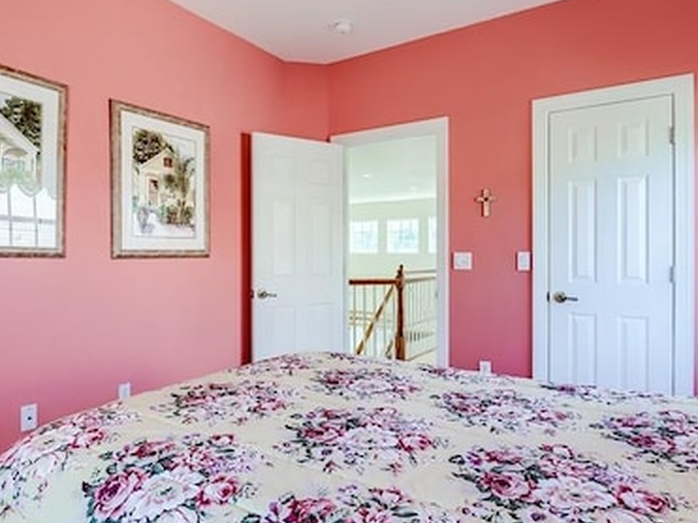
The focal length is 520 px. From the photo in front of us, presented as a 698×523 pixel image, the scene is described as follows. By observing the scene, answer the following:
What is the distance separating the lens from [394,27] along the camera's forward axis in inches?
134

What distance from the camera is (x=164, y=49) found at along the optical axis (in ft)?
9.61

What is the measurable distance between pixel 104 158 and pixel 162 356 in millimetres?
1140

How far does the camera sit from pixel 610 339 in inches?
118

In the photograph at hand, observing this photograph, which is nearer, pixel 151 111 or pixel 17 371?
pixel 17 371

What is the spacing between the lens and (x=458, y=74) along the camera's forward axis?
11.3ft

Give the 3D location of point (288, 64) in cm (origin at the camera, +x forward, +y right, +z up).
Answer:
(392, -47, 149)

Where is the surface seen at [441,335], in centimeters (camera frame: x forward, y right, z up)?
(349, 59, -49)

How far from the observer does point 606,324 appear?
9.91 feet

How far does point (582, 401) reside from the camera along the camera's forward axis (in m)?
1.58

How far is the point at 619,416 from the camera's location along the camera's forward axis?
1.43m

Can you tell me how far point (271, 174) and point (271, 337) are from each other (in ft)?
3.64

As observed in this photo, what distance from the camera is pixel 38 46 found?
7.51 ft

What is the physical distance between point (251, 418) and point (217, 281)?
2.07 metres

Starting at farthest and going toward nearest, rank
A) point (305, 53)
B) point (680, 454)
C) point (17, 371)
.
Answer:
point (305, 53), point (17, 371), point (680, 454)

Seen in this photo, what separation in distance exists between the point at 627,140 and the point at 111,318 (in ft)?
9.61

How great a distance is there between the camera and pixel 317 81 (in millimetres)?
3989

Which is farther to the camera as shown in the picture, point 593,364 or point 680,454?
point 593,364

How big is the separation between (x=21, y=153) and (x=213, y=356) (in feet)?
5.32

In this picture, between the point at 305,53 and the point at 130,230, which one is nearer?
the point at 130,230

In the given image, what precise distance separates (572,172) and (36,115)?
9.30 ft

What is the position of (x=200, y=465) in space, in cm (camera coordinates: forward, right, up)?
(102, -30, -41)

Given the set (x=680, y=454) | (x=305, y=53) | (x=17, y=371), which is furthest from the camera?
(x=305, y=53)
